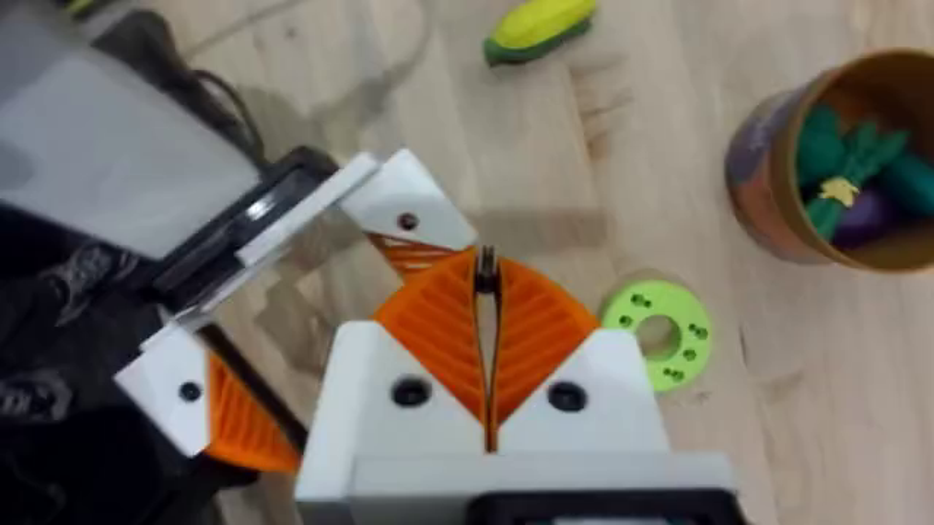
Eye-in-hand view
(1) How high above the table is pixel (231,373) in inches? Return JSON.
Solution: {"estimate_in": 6.6}
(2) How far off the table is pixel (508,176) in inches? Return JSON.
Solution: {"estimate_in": 0.0}
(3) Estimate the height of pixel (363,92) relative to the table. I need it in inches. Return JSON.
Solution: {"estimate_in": 0.0}
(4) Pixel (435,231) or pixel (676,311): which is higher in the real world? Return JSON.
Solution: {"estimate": "pixel (435,231)"}
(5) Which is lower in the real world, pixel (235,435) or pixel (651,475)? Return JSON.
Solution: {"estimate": "pixel (235,435)"}
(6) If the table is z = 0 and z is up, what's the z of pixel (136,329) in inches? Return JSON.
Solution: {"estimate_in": 7.4}
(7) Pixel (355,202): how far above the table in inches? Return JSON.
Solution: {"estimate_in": 7.1}
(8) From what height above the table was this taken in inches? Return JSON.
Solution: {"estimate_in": 16.7}
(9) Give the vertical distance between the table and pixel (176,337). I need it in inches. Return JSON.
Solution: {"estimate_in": 7.3}
